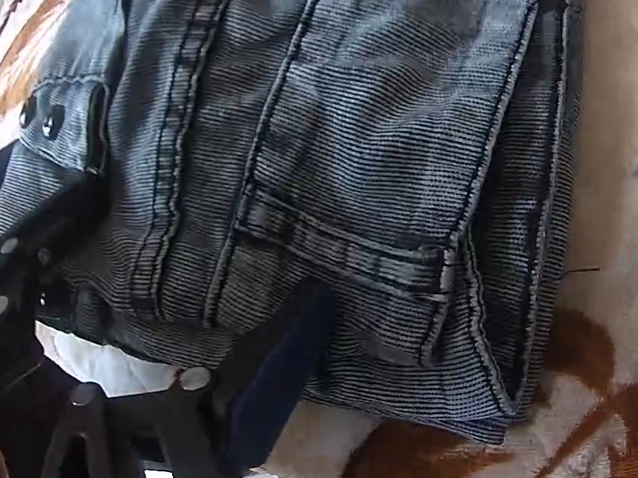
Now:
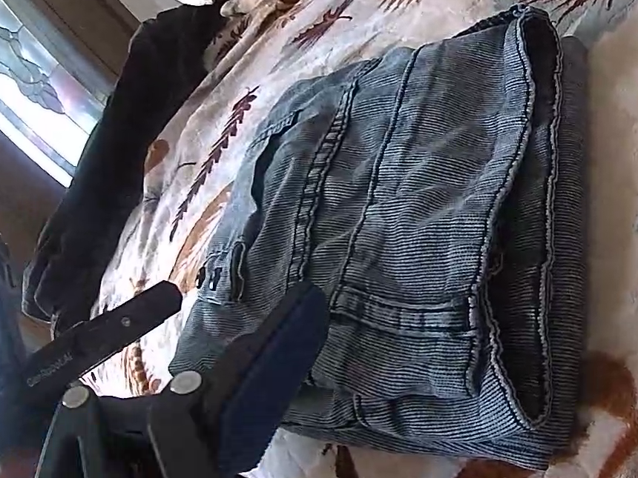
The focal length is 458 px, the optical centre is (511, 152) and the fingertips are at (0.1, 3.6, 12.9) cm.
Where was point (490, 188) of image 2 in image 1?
[484, 88]
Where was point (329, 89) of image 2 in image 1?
out of view
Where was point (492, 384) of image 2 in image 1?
[469, 359]
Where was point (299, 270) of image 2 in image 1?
[176, 140]
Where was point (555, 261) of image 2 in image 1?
[552, 197]
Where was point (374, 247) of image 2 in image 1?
[301, 133]
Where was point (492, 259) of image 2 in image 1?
[483, 194]
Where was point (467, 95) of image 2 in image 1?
out of view
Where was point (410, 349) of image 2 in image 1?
[354, 299]
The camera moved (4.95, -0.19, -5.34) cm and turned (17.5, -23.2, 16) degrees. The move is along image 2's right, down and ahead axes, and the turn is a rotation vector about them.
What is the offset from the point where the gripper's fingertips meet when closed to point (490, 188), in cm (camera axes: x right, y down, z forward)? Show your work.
Same point in image 1: (484, 88)
Lens distortion: small
Corrected for the turn = (484, 88) rotated by (-17.5, 23.2, -16) degrees = (678, 213)
Shift in x = 678 - 490 = 188 px
Pixels from centre = 678 - 511 = 167 px
Depth = (focal length × move right - pixels from centre × move ahead) / shift = (458 × 4.95 - 167 × (-5.34)) / 188 = (2267.1 - (-891.78)) / 188 = 3158.88 / 188 = 16.8 cm
Right of the camera = (x - centre x) × depth / focal length = (490 - 511) × 16.8 / 458 = -0.8 cm
Down from the camera = (y - centre y) × depth / focal length = (188 - 152) × 16.8 / 458 = 1.3 cm
Offset = (right, down, depth) - fingertips = (-0.8, 1.3, 16.8) - (0.1, 3.6, 12.9) = (-0.9, -2.3, 3.9) cm
Would closing now pinch that exact spot? no
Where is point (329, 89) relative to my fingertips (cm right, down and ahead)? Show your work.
Same point in image 1: out of view, so can't triangulate
Estimated depth ≈ 25.7 cm
Right of the camera ≈ -10.9 cm
Down from the camera ≈ -3.8 cm
Offset = (right, down, depth) - fingertips = (-10.9, -3.8, 25.7) - (0.1, 3.6, 12.9) = (-11.0, -7.4, 12.8) cm
Would closing now pinch that exact spot? no
